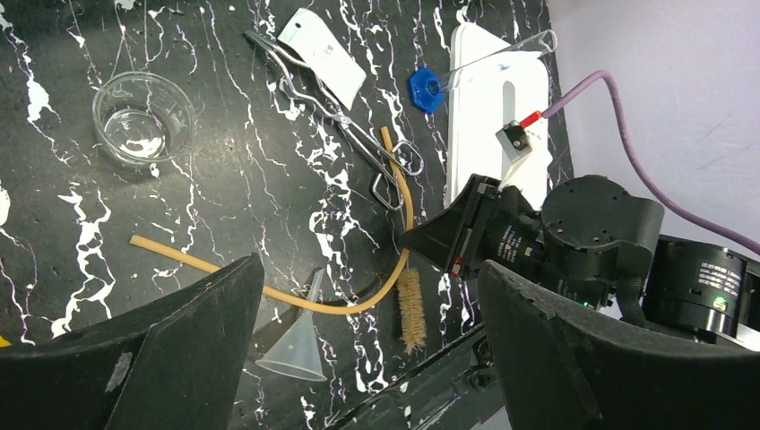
1. Determine the vector, in m, from the camera's origin to the small tube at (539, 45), with components along x forward, y right, z down.
[0.347, 0.151, -0.157]
